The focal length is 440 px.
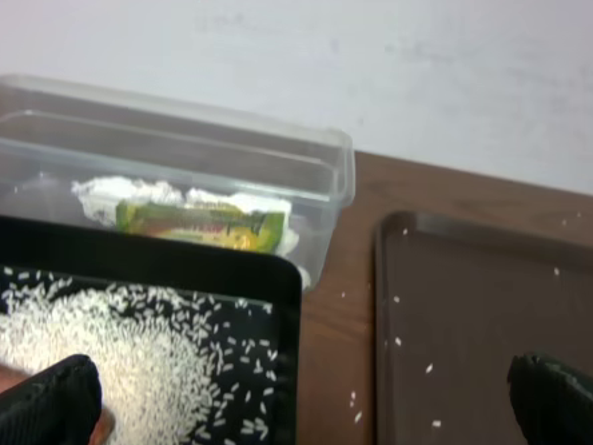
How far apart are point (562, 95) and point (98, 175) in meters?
0.551

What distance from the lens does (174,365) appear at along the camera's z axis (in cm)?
27.6

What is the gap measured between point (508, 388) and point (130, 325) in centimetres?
26.6

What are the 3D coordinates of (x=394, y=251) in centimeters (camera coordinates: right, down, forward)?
(9.5, 2.9, 42.0)

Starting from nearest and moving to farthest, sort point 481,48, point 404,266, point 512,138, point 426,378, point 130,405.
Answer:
point 130,405, point 426,378, point 404,266, point 481,48, point 512,138

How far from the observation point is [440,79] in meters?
0.552

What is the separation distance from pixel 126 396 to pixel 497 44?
21.29 inches

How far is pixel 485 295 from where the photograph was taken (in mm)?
383

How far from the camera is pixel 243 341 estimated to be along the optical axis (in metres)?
0.301

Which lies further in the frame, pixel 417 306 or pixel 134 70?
pixel 134 70

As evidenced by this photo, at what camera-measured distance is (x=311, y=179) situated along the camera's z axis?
415mm

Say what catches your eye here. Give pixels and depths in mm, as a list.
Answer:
- yellow-green wrapper [199, 225]: 314 mm

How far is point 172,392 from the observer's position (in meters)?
0.261

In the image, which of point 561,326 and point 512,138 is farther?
point 512,138

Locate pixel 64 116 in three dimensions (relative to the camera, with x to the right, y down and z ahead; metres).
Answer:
(-0.219, -0.100, 0.411)

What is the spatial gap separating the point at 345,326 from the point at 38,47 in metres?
0.567

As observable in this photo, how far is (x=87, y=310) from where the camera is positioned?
0.990ft

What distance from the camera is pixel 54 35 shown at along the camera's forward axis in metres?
0.581
